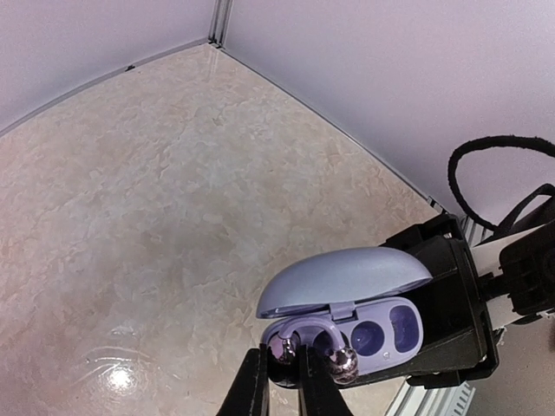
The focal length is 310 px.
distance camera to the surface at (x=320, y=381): 0.072 m
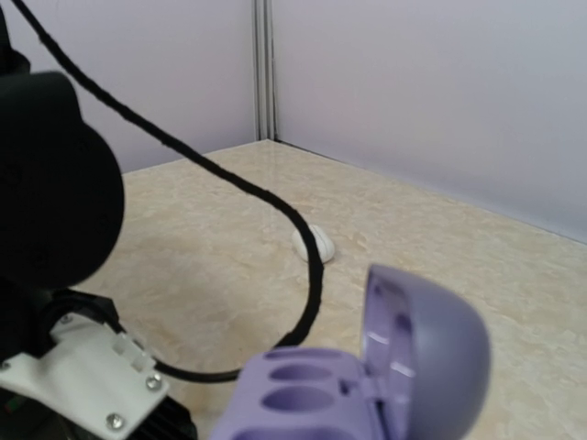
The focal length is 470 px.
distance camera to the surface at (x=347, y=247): 0.543 m
